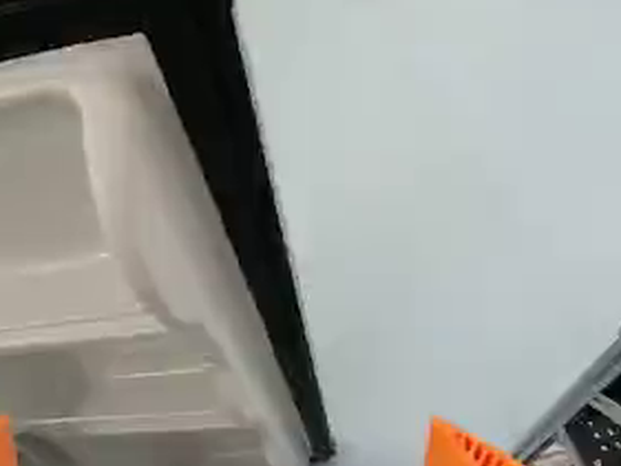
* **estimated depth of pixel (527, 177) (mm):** 1127
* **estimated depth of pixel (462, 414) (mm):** 866
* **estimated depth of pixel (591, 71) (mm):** 1271
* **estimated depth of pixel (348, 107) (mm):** 1294
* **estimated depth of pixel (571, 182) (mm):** 1111
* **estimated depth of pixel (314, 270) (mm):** 1048
